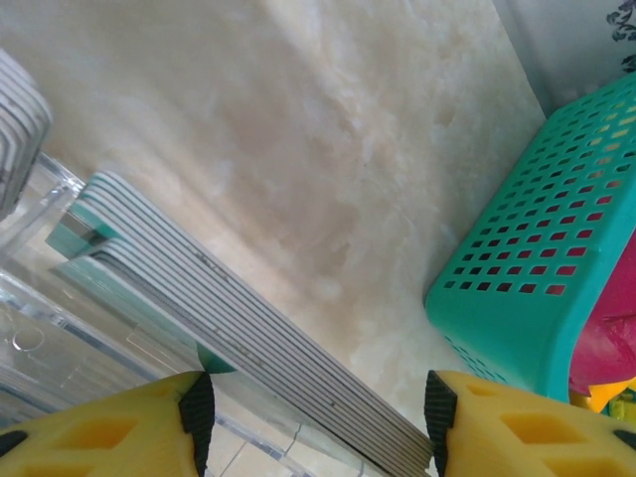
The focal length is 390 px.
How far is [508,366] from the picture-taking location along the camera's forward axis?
16.6cm

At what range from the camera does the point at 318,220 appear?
7.99 inches

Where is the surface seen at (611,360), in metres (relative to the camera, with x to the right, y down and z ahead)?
(0.143, 0.057, 0.189)

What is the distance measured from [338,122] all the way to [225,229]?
0.08m

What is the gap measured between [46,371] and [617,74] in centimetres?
38.2

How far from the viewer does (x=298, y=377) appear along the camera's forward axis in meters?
0.08

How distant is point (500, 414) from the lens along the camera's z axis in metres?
0.07

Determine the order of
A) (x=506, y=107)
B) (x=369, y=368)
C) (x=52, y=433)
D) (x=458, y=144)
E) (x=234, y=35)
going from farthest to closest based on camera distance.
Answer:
1. (x=506, y=107)
2. (x=458, y=144)
3. (x=369, y=368)
4. (x=234, y=35)
5. (x=52, y=433)

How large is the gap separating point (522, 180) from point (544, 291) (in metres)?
0.11

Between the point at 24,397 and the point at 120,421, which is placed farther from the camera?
the point at 24,397

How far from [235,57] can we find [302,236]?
89mm

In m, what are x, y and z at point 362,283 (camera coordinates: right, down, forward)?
(0.025, 0.023, 0.220)

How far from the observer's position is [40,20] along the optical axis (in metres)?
0.14

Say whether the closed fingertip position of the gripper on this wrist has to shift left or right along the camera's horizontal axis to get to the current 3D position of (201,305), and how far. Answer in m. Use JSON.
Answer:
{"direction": "left", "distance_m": 0.021}

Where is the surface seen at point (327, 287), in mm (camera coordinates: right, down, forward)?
(5, 24, 209)

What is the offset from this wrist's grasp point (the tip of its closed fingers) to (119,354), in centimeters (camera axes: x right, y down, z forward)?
(-8.3, 1.1, 6.8)

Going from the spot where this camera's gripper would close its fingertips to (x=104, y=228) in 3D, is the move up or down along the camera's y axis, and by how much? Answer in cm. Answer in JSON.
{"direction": "up", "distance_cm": 3.8}

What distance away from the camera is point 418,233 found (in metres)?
0.24

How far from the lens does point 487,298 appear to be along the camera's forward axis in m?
0.19

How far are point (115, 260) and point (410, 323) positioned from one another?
20.5 centimetres

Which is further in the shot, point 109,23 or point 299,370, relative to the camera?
point 109,23

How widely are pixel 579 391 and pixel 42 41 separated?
0.29 meters

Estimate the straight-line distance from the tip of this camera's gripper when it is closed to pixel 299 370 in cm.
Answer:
1.9

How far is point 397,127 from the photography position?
0.22 m

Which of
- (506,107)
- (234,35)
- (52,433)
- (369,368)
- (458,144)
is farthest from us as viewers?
(506,107)

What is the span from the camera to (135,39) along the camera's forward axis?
0.15 m

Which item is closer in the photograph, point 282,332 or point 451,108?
point 282,332
